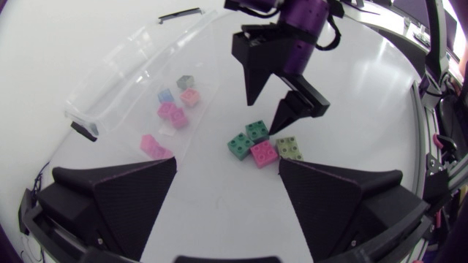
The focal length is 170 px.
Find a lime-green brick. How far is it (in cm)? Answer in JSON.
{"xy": [287, 143], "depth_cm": 24.0}
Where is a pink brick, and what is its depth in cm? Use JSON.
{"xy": [264, 153], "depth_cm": 23.8}
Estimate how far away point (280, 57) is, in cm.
16.9
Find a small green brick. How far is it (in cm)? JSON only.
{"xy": [239, 145], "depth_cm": 25.1}
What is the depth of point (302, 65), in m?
0.18
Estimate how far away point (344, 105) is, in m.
0.28
